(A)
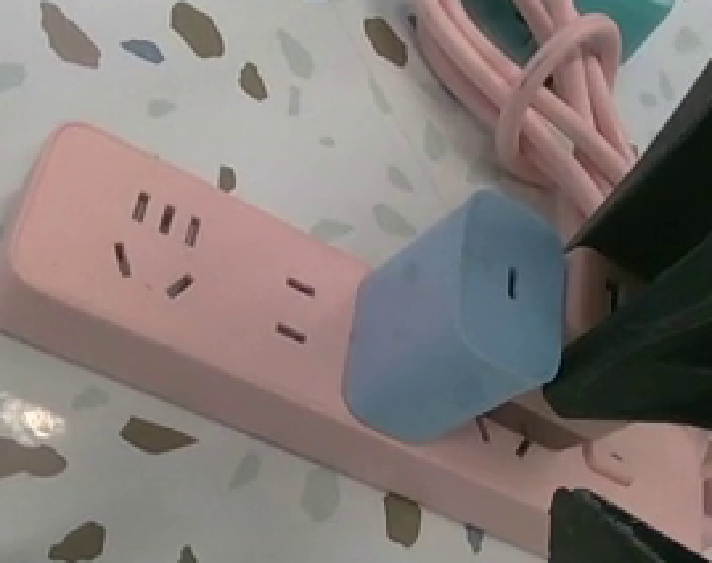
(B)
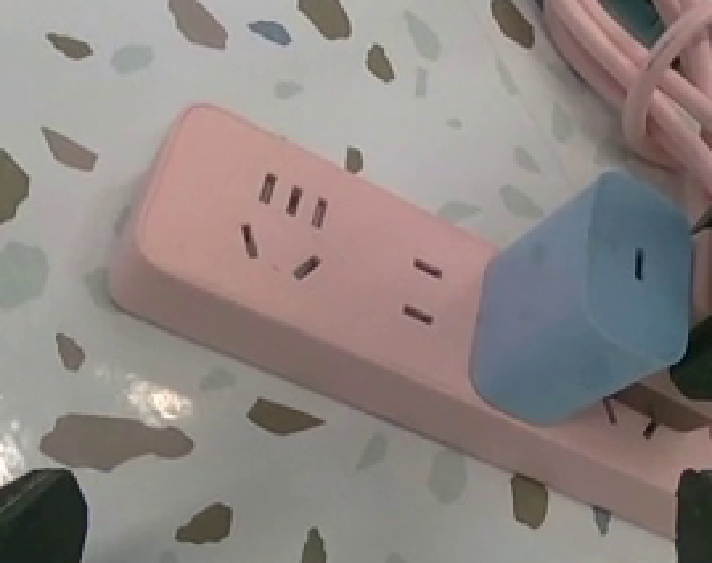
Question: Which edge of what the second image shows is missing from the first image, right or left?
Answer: Left

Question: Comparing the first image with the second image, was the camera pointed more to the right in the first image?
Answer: Yes

